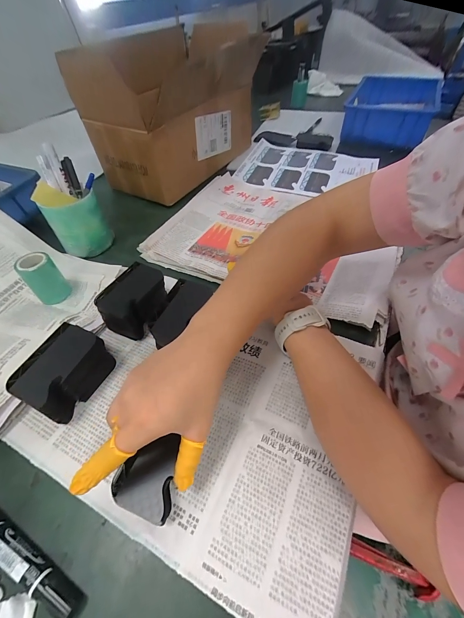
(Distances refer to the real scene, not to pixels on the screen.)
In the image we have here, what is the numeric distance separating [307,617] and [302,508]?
0.063 metres

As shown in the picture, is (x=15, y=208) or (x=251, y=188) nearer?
(x=15, y=208)

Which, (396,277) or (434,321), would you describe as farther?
(396,277)

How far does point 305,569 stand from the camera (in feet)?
0.670

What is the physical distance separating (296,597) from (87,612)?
0.157 m

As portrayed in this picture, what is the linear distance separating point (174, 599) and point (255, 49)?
0.743 m

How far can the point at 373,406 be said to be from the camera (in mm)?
222

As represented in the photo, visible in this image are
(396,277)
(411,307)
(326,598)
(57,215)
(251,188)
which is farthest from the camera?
(251,188)

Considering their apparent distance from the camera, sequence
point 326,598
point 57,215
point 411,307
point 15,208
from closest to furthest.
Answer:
point 326,598
point 411,307
point 57,215
point 15,208

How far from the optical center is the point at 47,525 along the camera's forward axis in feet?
0.747

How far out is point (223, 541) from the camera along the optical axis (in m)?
0.216

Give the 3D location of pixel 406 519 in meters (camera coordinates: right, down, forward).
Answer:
(0.114, 0.138, 0.171)

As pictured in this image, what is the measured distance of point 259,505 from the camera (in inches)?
9.03

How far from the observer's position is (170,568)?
0.209 metres

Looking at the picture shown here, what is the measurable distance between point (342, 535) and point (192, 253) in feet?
1.265

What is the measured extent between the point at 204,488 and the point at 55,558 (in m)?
0.128

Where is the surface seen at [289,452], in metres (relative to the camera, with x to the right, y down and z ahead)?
(0.056, 0.139, 0.254)

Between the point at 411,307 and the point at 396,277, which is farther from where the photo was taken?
the point at 396,277

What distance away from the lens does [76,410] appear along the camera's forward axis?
289 millimetres

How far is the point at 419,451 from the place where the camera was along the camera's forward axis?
7.61 inches

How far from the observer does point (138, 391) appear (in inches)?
7.43

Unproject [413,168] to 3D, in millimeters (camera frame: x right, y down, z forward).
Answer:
(150, -116, 215)

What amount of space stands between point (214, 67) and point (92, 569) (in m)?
0.636
